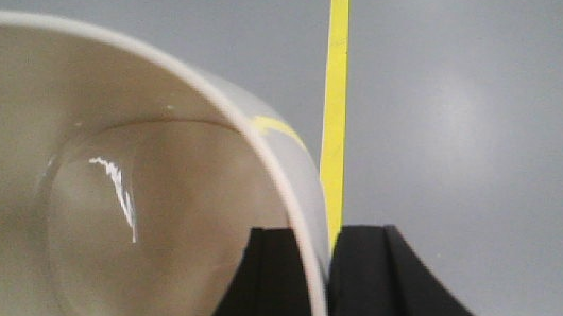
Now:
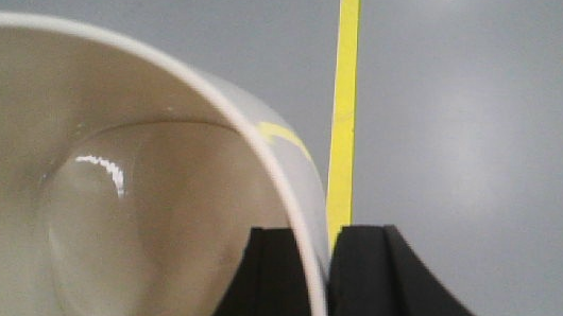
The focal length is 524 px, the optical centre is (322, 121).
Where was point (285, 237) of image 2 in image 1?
on the gripper
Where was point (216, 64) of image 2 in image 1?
[224, 6]
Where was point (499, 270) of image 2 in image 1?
[475, 168]
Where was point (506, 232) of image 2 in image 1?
[482, 138]
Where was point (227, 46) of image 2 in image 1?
out of view
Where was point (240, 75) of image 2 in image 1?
[246, 15]
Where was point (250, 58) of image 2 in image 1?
[255, 1]
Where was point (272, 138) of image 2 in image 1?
moved
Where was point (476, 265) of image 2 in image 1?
[455, 164]
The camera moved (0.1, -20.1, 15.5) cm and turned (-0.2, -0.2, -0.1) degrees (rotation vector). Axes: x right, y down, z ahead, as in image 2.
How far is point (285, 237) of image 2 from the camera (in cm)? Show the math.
Same point in image 1: it moves with the camera, so can't triangulate
Depth ≈ 10.7 cm
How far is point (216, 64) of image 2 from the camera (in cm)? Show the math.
Same point in image 1: (224, 6)
Lens distortion: small
With the camera's turn undone = (224, 6) rotated by (0.2, 0.2, 0.1) degrees = (226, 4)
Parallax in y = 4 - 64 = -60 px
Pixels from centre = 4 - 121 = -117 px
Depth = (focal length * move down - pixels from centre * move ahead) / parallax = (524 * (-20.1) - (-117) * 15.5) / (-60) = (-10532.4 - (-1813.5)) / (-60) = -8718.9 / (-60) = 145.3 cm
